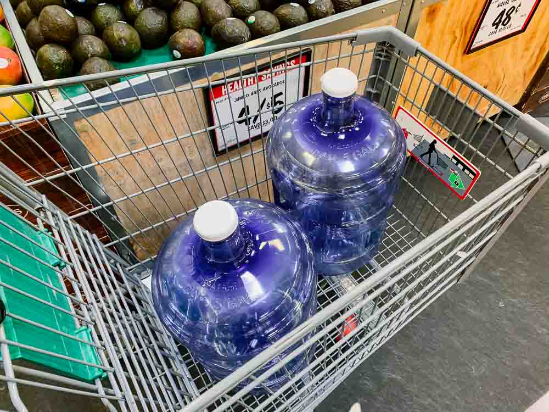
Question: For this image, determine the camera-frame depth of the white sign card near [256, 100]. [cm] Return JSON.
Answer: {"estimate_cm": 108.6}

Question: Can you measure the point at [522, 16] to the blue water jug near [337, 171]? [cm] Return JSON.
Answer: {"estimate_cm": 99.0}

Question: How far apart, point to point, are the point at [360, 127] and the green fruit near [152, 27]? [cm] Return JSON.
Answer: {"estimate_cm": 59.7}

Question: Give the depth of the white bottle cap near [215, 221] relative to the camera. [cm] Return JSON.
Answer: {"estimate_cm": 72.0}

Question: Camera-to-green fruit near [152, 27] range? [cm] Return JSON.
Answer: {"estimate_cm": 121.1}

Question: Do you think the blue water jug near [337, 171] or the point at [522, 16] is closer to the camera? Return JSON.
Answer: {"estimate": "blue water jug near [337, 171]"}

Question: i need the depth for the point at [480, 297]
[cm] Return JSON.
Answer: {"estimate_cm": 148.1}

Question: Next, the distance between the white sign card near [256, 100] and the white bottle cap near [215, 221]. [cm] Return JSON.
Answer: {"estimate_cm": 44.3}

